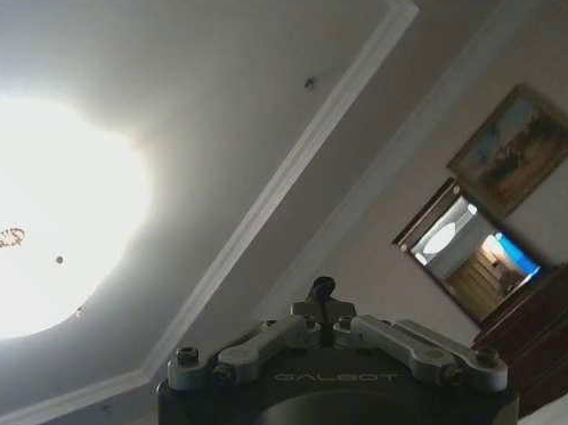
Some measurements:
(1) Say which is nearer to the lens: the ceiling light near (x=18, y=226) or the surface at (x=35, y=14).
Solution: the surface at (x=35, y=14)
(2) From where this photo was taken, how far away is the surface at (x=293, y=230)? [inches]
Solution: 150.8 inches
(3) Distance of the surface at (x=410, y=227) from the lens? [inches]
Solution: 144.5 inches
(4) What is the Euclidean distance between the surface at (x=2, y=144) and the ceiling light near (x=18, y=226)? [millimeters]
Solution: 439 millimeters
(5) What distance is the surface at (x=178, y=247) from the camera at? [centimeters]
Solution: 314.7 centimeters
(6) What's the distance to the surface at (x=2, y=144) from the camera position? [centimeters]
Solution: 182.6 centimeters
